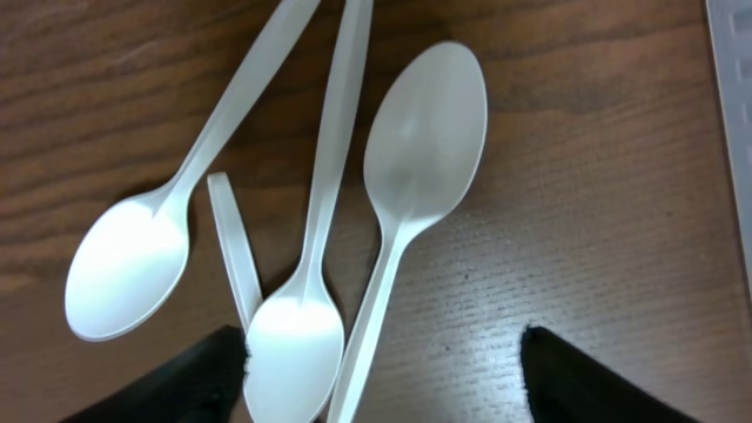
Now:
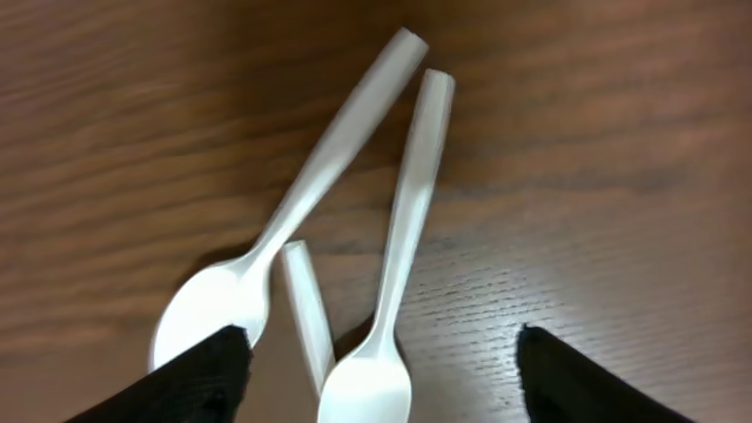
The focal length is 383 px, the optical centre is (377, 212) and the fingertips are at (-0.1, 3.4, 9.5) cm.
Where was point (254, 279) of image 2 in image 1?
[171, 214]
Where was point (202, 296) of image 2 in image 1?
[116, 235]
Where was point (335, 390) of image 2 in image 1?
[261, 333]
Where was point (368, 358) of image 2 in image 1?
[295, 298]
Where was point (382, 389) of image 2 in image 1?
[311, 333]
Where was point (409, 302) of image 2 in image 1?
[339, 239]
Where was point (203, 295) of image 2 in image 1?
[117, 234]
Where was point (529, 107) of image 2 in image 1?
[458, 18]
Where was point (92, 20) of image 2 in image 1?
out of view
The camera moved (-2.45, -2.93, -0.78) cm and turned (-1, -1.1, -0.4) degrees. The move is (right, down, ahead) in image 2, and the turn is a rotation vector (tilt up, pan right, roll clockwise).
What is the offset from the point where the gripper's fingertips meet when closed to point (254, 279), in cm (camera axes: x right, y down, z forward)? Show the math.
Match in image 1: (171, 214)
Lens distortion: small
With the camera's turn undone = (171, 214) rotated by (1, 1.1, 0.4) degrees = (180, 206)
Shift in x = 180 - 254 = -74 px
Pixels from centre = 180 - 377 = -197 px
Depth = (focal length * move right - pixels from centre * move ahead) / shift = (383 * (-2.45) - (-197) * (-0.78)) / (-74) = (-938.35 - 153.66) / (-74) = -1092.01 / (-74) = 14.8 cm
Right of the camera = (x - centre x) * depth / focal length = (254 - 377) * 14.8 / 383 = -4.8 cm
Down from the camera = (y - centre y) * depth / focal length = (279 - 212) * 14.8 / 383 = 2.6 cm
Offset = (right, down, depth) - fingertips = (-4.8, 2.6, 14.8) - (-0.1, 3.4, 9.5) = (-4.7, -0.8, 5.3) cm
If I closed now, would that point be between the fingertips? no
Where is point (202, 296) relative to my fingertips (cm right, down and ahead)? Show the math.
Match in image 1: (116, 235)
Lens distortion: small
With the camera's turn undone = (116, 235) rotated by (1, 1.1, 0.4) degrees = (127, 226)
Shift in x = 127 - 202 = -75 px
Pixels from centre = 127 - 377 = -250 px
Depth = (focal length * move right - pixels from centre * move ahead) / shift = (383 * (-2.45) - (-250) * (-0.78)) / (-75) = (-938.35 - 195) / (-75) = -1133.35 / (-75) = 15.1 cm
Right of the camera = (x - centre x) * depth / focal length = (202 - 377) * 15.1 / 383 = -6.9 cm
Down from the camera = (y - centre y) * depth / focal length = (296 - 212) * 15.1 / 383 = 3.3 cm
Offset = (right, down, depth) - fingertips = (-6.9, 3.3, 15.1) - (-0.1, 3.4, 9.5) = (-6.8, -0.1, 5.6) cm
If I closed now, would that point be between the fingertips? no
